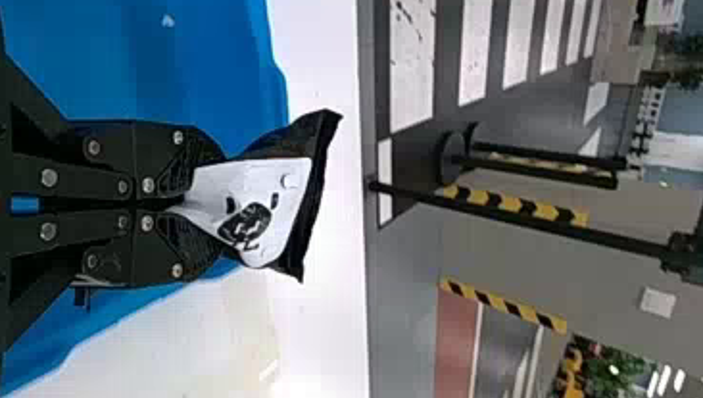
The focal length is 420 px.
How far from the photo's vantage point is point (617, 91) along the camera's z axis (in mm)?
7953

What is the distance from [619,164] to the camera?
214.7 centimetres

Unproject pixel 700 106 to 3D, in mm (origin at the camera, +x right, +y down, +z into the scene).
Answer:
(8047, -2133, 9364)

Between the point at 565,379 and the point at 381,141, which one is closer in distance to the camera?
the point at 381,141

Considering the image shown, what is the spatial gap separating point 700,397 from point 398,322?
22.642 feet

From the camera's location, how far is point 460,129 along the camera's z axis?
2537mm

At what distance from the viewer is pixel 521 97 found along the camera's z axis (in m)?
3.344

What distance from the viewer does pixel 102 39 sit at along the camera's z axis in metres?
0.255

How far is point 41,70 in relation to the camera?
0.234 meters

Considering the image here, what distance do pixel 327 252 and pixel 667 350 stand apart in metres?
2.293

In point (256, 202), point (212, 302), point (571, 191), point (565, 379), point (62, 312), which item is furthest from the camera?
point (565, 379)

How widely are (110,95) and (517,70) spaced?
334.2 cm

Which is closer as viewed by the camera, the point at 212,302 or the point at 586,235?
the point at 212,302

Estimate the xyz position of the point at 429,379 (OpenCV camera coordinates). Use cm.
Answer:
(57.5, 133.3, 302.6)

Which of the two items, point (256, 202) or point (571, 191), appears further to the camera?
point (571, 191)

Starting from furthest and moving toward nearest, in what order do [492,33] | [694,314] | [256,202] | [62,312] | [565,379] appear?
[565,379] → [492,33] → [694,314] → [62,312] → [256,202]

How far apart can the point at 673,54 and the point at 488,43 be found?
9.670 m

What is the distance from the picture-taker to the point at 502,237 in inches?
92.76

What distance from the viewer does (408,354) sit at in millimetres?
2647

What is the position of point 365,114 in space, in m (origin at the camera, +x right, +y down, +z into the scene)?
(0.060, -0.347, 1.711)

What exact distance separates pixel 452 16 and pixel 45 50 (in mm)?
2217

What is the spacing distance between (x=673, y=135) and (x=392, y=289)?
10.910 metres

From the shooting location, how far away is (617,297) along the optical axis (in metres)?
2.055
